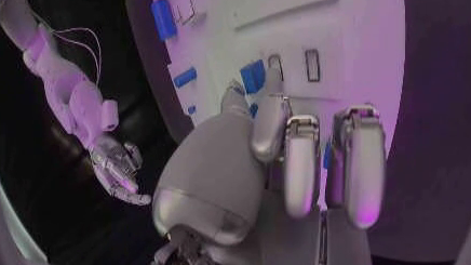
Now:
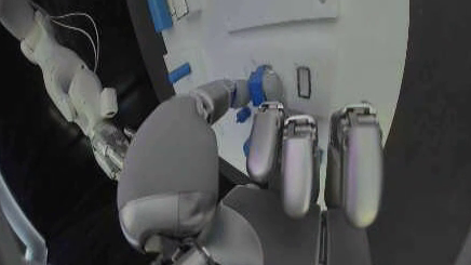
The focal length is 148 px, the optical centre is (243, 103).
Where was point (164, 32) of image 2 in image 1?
[168, 41]
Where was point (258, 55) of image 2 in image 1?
[265, 46]
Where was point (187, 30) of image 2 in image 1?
[191, 35]
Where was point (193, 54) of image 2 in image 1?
[198, 58]
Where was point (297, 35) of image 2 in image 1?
[302, 20]
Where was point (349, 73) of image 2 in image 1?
[354, 49]
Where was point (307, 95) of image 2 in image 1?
[316, 78]
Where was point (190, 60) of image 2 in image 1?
[195, 64]
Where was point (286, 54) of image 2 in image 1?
[293, 41]
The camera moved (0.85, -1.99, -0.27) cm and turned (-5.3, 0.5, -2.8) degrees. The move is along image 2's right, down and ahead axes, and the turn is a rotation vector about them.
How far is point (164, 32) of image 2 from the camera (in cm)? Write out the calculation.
In image 1: (168, 41)
Lens distortion: too large to triangulate
Estimated depth ~ 27.7 cm
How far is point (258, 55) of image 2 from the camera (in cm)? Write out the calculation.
In image 1: (265, 46)
Lens distortion: too large to triangulate
Estimated depth ~ 14.3 cm
